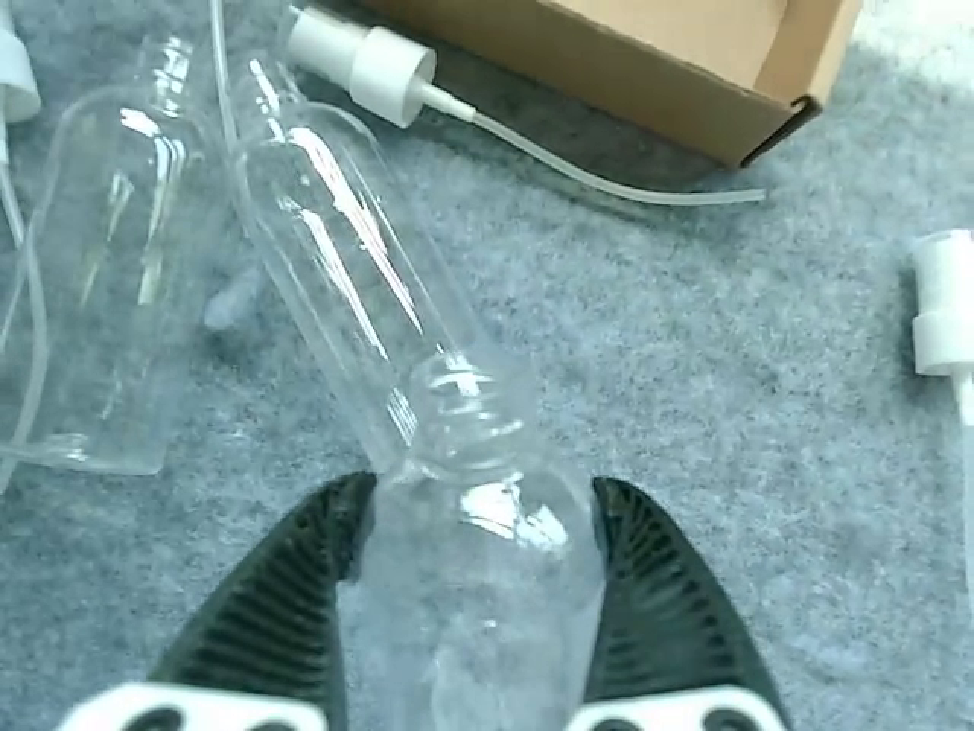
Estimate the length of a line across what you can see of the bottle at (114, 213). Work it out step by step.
Physical size ≈ 12.4 cm
Endpoints: (70, 466), (145, 41)
Apparent size = √((145 - 70)² + (466 - 41)²) = 432 px
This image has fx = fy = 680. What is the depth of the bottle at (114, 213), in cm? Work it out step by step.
Distance from the camera = focal length × physical size / apparent size = 680 × 12.4 / 432 = 19.5 cm
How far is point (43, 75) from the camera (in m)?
0.20
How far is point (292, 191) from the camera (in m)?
0.18
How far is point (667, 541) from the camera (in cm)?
10.8
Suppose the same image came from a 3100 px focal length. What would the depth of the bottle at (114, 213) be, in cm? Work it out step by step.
Distance from the camera = focal length × physical size / apparent size = 3100 × 12.4 / 432 = 89.0 cm
